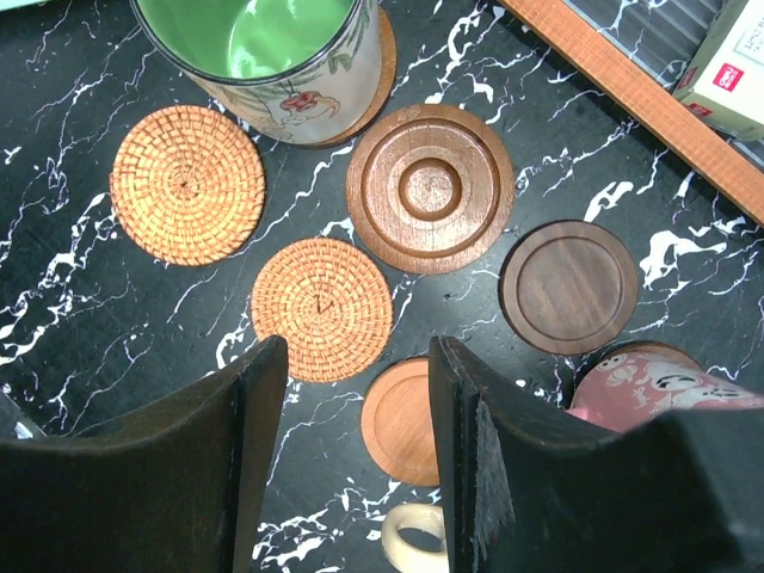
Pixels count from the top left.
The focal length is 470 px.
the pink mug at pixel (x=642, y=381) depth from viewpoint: 0.251 metres
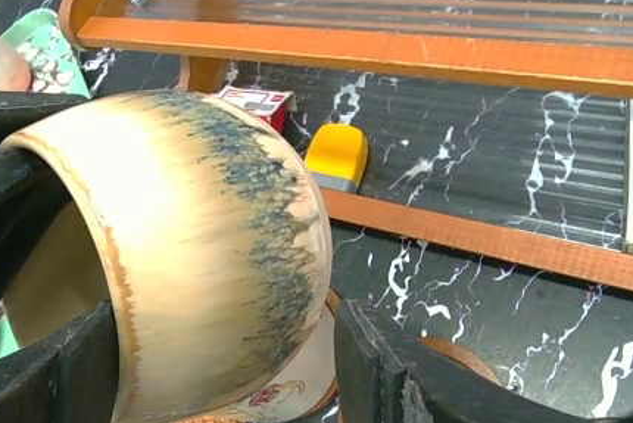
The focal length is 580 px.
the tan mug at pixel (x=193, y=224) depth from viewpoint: 0.137 metres
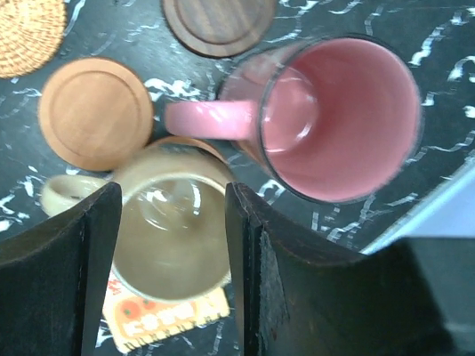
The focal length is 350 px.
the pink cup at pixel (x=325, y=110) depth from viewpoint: 0.266 metres
